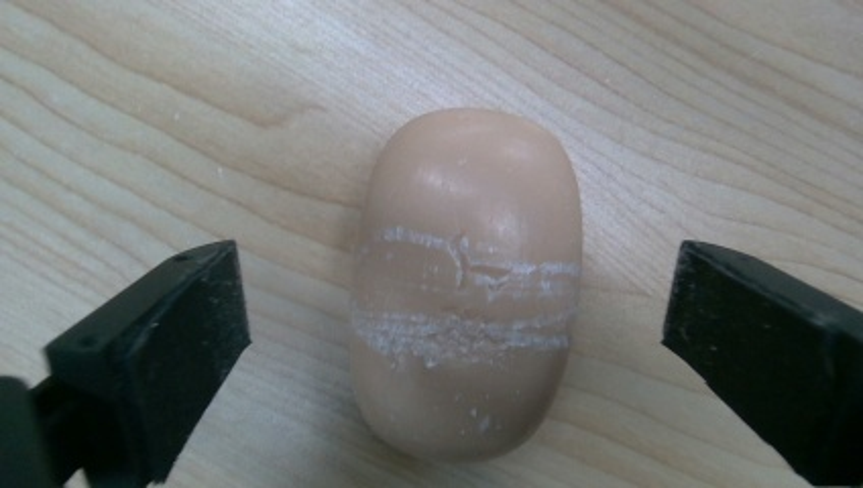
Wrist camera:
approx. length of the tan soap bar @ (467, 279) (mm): 88
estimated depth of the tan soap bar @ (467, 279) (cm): 10.2
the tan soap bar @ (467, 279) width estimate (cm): 5.5
